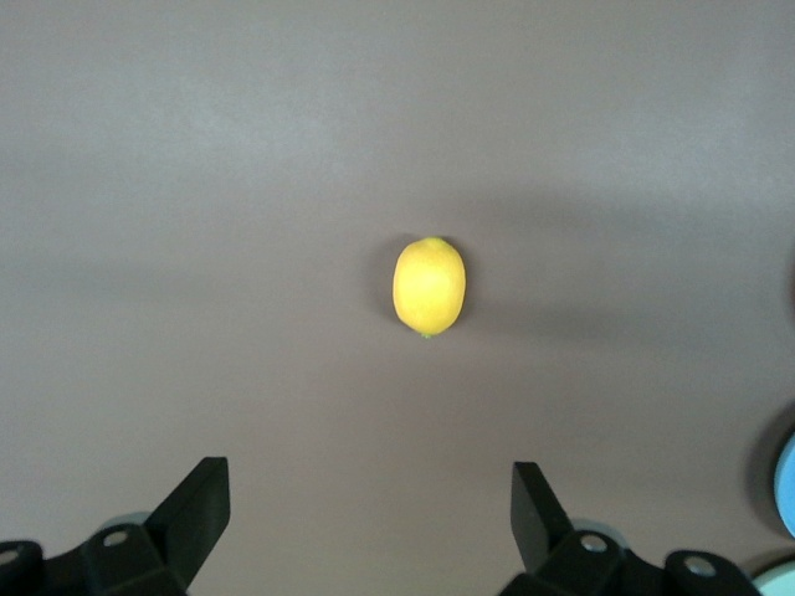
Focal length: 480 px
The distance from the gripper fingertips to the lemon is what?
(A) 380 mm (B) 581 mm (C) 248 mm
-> C
